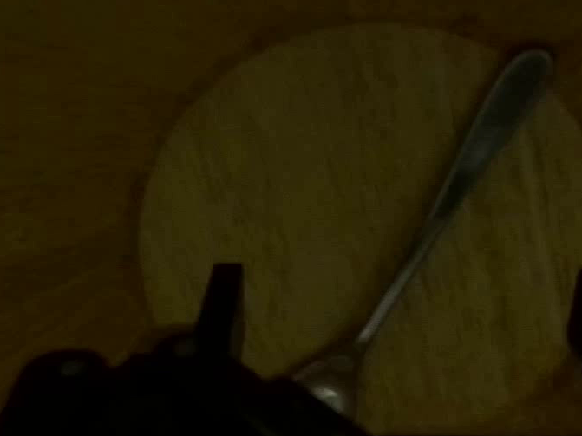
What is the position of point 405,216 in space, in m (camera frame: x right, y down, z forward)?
(0.038, -0.001, 0.209)

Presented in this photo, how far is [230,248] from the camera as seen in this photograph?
0.217 meters

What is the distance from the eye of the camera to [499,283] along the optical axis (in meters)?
0.216

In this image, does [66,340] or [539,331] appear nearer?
[66,340]

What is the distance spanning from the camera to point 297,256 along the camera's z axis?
21.7 cm

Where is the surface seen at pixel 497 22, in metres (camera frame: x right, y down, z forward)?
(0.058, -0.055, 0.179)

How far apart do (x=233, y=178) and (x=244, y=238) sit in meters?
0.021

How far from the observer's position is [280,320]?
0.226 m

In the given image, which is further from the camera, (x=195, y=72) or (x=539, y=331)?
(x=539, y=331)

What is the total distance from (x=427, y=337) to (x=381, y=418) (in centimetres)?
3.8

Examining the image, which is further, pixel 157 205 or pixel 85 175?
pixel 157 205

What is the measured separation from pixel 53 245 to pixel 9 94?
60 mm

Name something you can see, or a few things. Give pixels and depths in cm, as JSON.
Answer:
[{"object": "silver spoon", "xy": [491, 128], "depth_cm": 19.3}]

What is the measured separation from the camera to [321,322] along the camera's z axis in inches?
8.88

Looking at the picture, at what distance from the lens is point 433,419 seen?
237 millimetres

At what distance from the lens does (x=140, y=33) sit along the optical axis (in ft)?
0.497

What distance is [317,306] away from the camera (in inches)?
8.80

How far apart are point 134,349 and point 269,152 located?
0.085m
